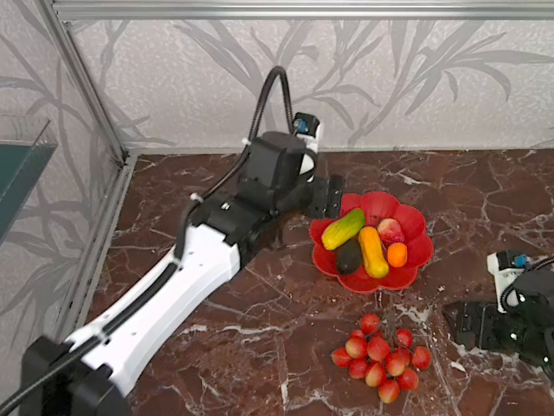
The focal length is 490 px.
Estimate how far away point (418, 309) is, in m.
0.972
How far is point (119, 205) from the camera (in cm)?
114.9
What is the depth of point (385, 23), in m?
1.019
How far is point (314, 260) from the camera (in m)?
0.981
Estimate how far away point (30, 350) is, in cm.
43.5
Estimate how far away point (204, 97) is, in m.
1.161
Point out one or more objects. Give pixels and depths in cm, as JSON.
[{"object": "small fake orange", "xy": [396, 254], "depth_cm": 99.8}]
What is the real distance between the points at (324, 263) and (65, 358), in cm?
62.5
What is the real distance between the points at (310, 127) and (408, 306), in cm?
46.1
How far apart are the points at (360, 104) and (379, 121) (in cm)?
7.1
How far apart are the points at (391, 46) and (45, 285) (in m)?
0.862
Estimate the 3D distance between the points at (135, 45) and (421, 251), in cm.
73.9
